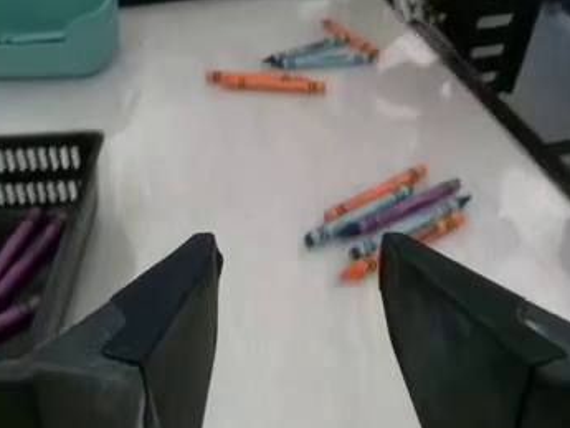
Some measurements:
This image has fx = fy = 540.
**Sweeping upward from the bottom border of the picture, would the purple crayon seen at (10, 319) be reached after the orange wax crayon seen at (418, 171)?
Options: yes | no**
no

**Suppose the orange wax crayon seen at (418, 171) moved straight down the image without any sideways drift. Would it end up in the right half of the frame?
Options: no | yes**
yes

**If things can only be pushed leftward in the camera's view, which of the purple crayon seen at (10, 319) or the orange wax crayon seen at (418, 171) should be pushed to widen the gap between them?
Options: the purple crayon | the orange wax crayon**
the purple crayon

